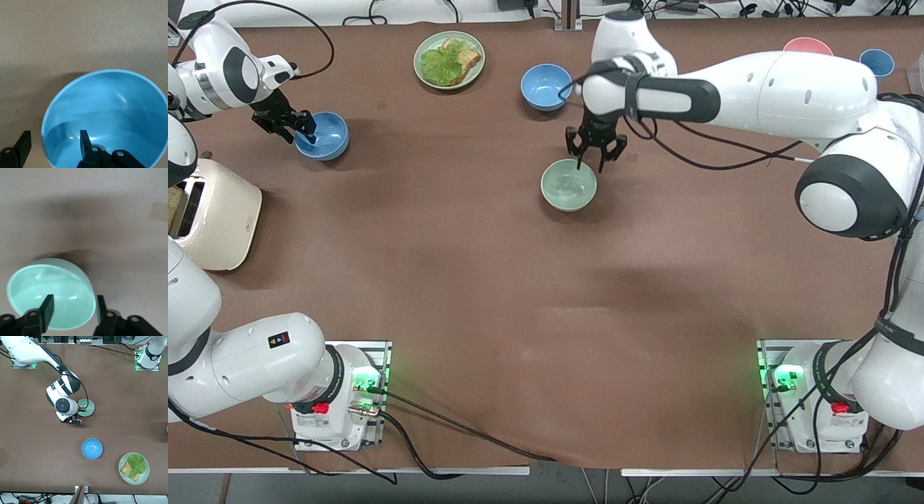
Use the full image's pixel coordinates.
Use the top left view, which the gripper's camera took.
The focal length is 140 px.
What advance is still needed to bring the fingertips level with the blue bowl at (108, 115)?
2.1 cm
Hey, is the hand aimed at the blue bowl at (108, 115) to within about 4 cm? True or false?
false
